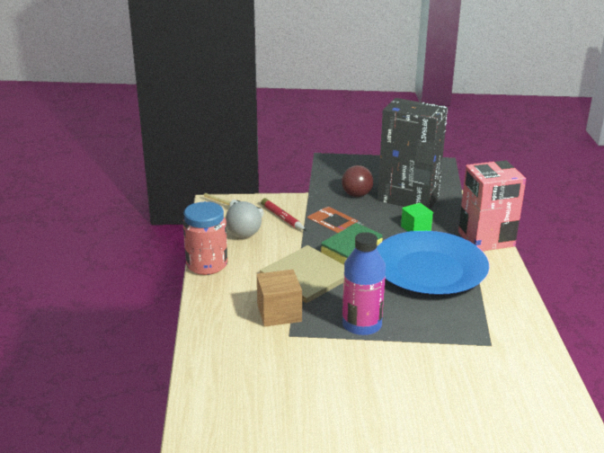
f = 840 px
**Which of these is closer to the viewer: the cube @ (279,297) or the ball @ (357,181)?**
The cube.

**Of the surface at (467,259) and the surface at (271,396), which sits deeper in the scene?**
The surface at (467,259).

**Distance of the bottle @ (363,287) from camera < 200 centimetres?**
Yes.

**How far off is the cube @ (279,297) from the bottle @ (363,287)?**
12 centimetres.

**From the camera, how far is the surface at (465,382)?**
109 centimetres.

